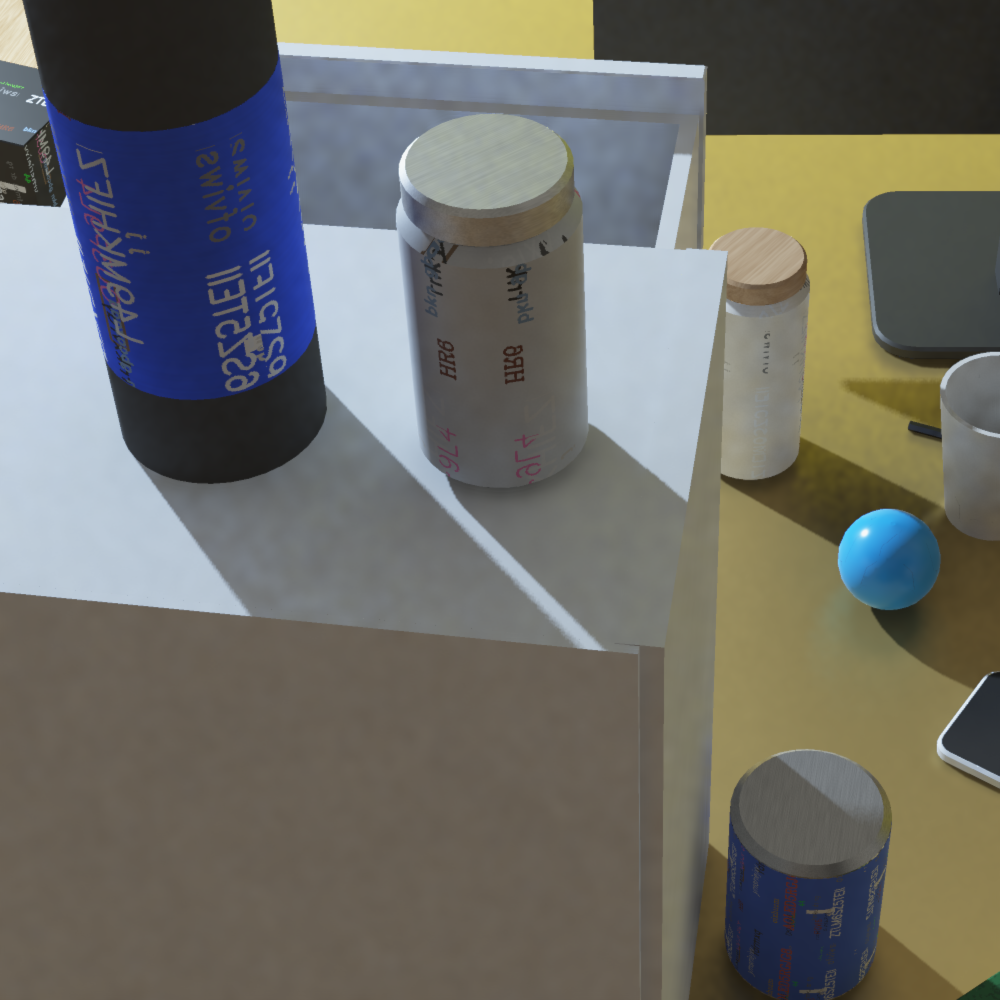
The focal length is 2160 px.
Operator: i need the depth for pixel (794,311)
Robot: About 121.9 centimeters.
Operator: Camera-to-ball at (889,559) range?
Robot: About 118.9 centimeters.
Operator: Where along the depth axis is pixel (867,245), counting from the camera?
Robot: About 145.2 centimeters.
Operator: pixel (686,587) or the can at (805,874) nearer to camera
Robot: Pixel (686,587).
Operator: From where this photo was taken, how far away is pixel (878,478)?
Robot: About 130.4 centimeters.
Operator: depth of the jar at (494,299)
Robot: About 69.4 centimeters.
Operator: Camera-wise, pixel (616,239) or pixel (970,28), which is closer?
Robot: Pixel (616,239).
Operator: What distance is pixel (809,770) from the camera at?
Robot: About 100.9 centimeters.
